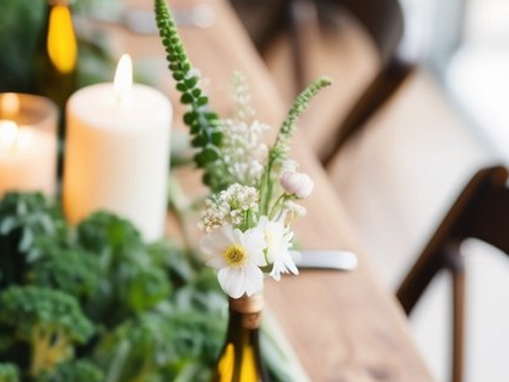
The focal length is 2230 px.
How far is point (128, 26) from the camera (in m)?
2.65
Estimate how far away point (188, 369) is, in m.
1.93
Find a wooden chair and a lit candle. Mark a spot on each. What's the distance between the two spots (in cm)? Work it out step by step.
Wooden chair: at (352, 2), depth ≈ 278.5 cm
Lit candle: at (119, 152), depth ≈ 206.2 cm
Offset in the image plane ≈ 41.9 cm
Depth offset = 278.5 − 206.2 = 72.3 cm
Total distance = √(offset in the image plane² + depth offset²) = √(41.9² + 72.3²) = 83.6 cm
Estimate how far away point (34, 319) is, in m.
1.90
